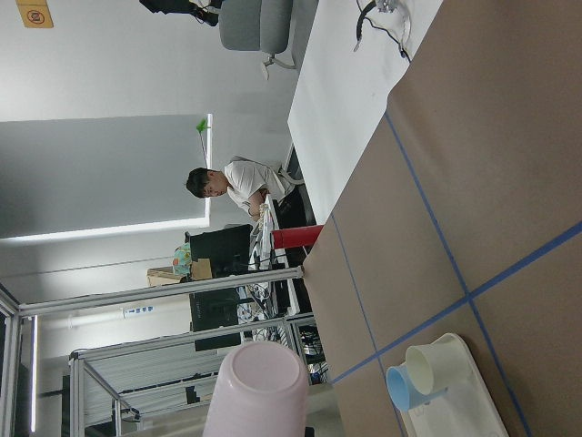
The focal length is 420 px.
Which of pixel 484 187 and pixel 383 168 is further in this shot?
pixel 383 168

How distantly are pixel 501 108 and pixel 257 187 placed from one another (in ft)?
7.11

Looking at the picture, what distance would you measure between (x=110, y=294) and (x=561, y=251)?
1.25 metres

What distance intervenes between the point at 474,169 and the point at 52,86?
298.8 cm

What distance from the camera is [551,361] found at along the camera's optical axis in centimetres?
52.7

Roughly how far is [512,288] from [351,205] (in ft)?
1.69

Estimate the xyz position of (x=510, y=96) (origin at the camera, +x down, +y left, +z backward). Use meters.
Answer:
(-0.157, -0.283, -0.545)

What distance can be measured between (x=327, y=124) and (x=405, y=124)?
645mm

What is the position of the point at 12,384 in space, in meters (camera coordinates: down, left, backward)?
(0.462, 0.772, -1.153)

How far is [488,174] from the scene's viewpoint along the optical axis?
1.956 ft

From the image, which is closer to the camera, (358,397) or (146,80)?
(358,397)

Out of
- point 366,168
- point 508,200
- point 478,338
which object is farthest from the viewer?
point 366,168

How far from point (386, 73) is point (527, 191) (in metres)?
0.59

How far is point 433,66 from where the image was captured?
0.69m

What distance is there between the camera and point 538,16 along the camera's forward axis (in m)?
0.49

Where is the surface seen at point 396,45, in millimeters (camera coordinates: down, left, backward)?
(-396, -242, -969)

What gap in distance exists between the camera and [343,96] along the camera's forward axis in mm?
1276

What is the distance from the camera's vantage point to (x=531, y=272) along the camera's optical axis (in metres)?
0.54

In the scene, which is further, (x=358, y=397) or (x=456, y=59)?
(x=358, y=397)

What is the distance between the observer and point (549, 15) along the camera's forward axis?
18.86 inches

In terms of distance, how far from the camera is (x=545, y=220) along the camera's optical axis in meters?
0.52

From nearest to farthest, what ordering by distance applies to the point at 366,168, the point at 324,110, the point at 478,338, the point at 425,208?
the point at 478,338 < the point at 425,208 < the point at 366,168 < the point at 324,110

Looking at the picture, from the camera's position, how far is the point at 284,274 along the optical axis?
4.799 ft
